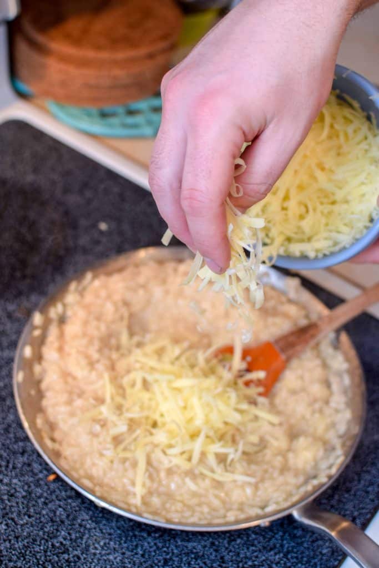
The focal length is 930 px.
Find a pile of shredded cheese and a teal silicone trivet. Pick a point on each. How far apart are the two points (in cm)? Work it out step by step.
Pile of shredded cheese: at (181, 410), depth ≈ 68.0 cm
Teal silicone trivet: at (107, 116), depth ≈ 99.8 cm
Difference across the image ≈ 28.5 cm
Depth difference = 99.8 - 68.0 = 31.8 cm
Straight-line distance = √(difference across the image² + depth difference²) = √(28.5² + 31.8²) = 42.7 cm
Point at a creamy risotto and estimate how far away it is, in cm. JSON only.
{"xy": [213, 466], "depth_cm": 66.2}
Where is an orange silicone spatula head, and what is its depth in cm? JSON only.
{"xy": [261, 363], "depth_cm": 71.9}
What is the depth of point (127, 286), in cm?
77.4
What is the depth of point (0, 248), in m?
0.818
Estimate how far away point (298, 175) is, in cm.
66.4
